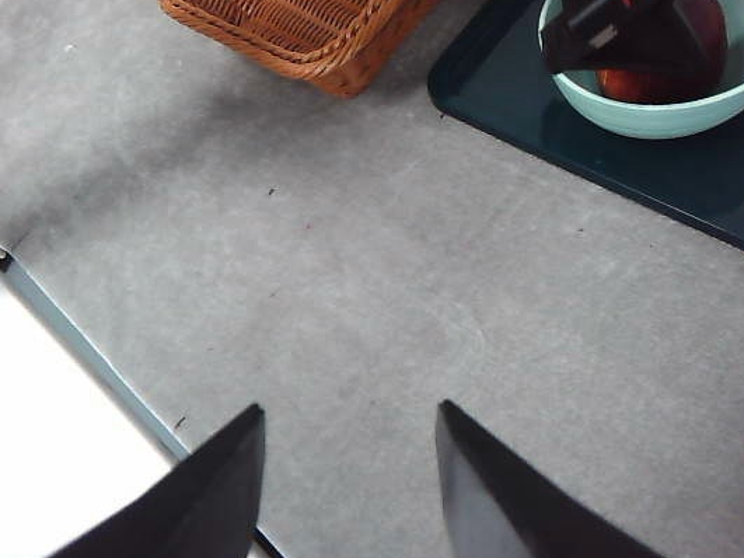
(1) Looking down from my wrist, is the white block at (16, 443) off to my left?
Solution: yes
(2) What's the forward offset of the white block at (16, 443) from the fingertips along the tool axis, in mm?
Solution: 234 millimetres or so.
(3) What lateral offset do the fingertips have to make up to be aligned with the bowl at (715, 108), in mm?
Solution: That's 163 millimetres to the right.
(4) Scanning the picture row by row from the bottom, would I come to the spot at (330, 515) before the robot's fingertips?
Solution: Yes.
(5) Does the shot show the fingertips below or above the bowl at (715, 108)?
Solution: The fingertips appear below the bowl at (715, 108) in the shot.
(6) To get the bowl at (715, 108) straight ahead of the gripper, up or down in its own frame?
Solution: It's up.
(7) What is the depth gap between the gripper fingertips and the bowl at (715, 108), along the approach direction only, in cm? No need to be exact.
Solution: About 19 centimetres, forward only.
